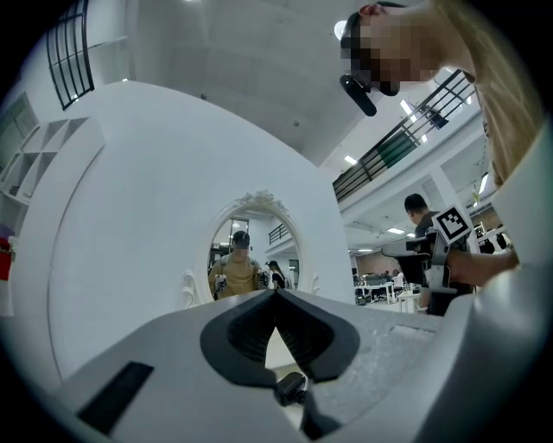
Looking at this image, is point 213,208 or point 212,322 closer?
point 212,322

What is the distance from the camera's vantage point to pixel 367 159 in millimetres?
2713

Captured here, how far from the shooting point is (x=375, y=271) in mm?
5301

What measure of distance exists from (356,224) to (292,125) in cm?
393.4

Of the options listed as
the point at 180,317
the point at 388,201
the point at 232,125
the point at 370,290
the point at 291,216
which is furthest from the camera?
the point at 370,290

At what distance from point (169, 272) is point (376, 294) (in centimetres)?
683.9

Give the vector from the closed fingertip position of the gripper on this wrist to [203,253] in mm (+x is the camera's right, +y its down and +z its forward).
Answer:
(-300, 70, 381)

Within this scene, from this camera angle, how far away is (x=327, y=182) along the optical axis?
1137 millimetres

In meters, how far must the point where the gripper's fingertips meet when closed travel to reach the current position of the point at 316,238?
0.721

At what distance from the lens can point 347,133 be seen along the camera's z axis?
3466mm

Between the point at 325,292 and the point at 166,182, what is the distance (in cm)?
100.5

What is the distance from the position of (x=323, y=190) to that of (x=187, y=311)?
3.721ft

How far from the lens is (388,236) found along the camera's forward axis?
476.5 centimetres

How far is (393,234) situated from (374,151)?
4.038 metres

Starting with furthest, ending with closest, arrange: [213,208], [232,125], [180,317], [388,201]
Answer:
[388,201]
[232,125]
[213,208]
[180,317]

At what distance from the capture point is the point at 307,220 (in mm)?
808

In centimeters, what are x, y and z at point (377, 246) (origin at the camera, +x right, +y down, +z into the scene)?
(525.1, 119.2, 568.2)

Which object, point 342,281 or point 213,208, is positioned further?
point 342,281

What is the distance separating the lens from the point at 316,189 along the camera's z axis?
1002 millimetres

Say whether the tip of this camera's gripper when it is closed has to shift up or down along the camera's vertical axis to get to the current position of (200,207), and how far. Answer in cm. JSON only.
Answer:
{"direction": "up", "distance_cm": 12.5}

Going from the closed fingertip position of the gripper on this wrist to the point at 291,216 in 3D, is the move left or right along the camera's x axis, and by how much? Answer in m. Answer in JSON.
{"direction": "right", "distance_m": 0.085}

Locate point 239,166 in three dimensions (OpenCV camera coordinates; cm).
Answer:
(-21.2, -34.2, 74.2)

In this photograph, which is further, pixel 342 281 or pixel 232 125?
pixel 232 125

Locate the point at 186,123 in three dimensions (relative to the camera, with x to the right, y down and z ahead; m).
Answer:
(-0.646, -0.728, 0.708)

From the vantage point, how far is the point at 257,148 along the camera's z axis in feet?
2.941

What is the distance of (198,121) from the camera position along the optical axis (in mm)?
765

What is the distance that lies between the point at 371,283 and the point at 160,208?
6809 millimetres
